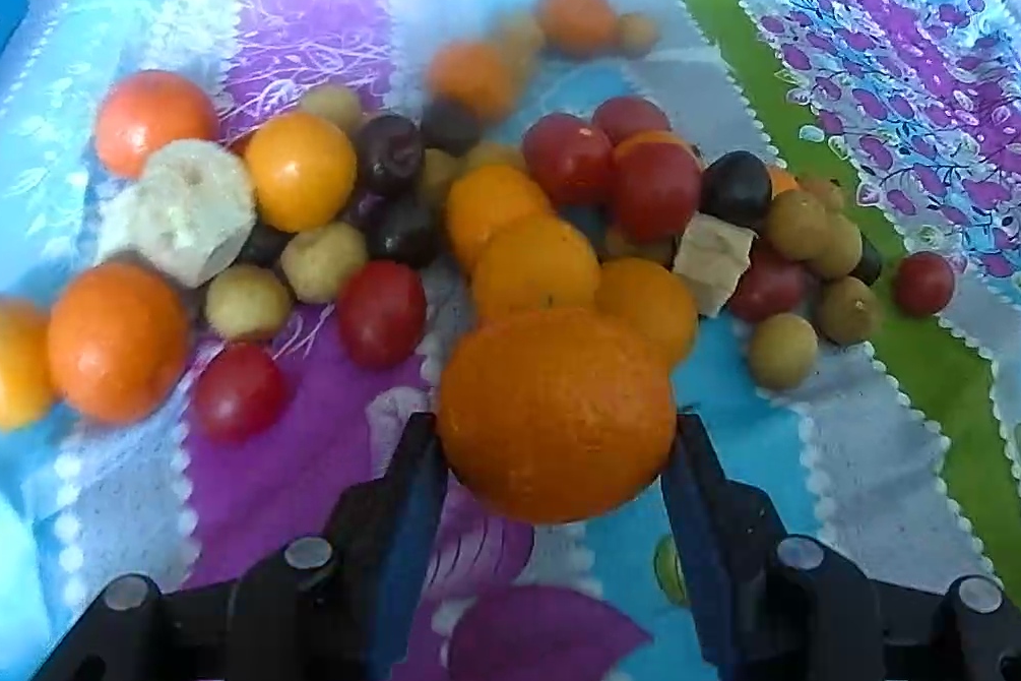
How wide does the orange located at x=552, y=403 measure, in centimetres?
about 4.1 centimetres

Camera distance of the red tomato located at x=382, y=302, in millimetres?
about 166 millimetres

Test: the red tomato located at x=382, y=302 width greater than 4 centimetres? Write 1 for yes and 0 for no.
0

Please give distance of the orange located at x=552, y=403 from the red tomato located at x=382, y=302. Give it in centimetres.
about 8.4 centimetres

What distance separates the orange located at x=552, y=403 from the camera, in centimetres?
about 9.6 centimetres

